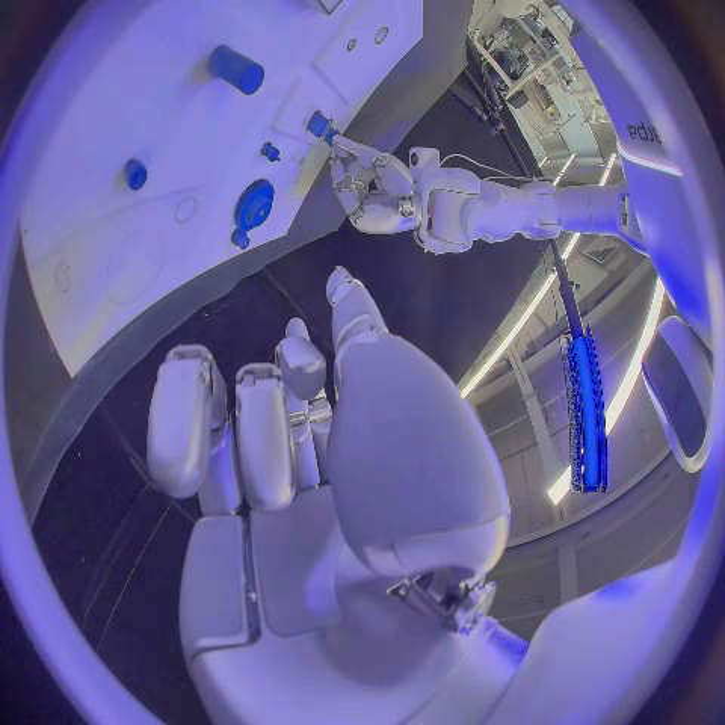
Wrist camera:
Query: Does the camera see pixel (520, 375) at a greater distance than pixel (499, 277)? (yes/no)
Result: Yes.
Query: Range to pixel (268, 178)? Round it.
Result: 0.21 m.
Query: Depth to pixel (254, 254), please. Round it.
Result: 0.33 m.
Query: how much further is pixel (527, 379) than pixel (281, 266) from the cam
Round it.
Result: 1.27 m.
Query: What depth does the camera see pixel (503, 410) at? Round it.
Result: 2.46 m.
